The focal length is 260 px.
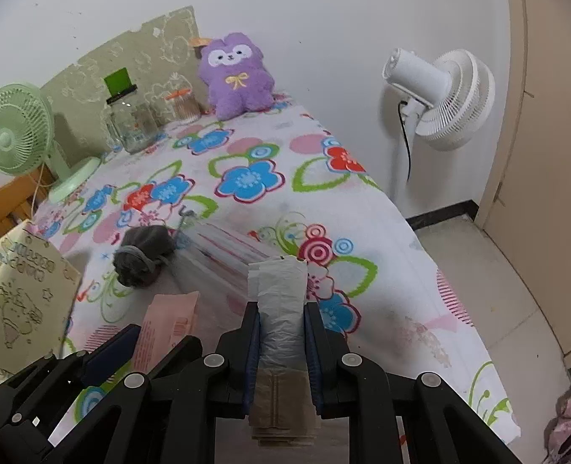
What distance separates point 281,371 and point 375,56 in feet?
2.49

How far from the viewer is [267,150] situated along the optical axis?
0.34 m

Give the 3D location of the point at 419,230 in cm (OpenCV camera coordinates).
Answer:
(63.7, -1.4, 112.0)

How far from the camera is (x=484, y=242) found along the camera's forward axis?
39.14 inches

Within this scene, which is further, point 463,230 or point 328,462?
point 463,230

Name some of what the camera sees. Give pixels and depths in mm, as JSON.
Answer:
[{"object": "folded white plastic bag", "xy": [281, 306], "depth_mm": 113}]

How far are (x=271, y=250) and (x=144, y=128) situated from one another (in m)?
0.45

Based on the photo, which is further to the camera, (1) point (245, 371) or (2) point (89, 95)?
(2) point (89, 95)

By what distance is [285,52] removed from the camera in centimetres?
53.1

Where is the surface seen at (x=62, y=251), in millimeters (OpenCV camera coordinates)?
(-333, 24, 282)

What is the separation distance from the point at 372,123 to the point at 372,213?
60.8 centimetres

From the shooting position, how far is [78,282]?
0.22 metres

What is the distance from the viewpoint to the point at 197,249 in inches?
8.35

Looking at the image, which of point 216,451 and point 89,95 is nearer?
point 216,451

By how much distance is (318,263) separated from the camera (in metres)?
0.19

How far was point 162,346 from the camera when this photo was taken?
0.13 m

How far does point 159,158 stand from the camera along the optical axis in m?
0.41

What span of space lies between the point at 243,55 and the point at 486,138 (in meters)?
0.99
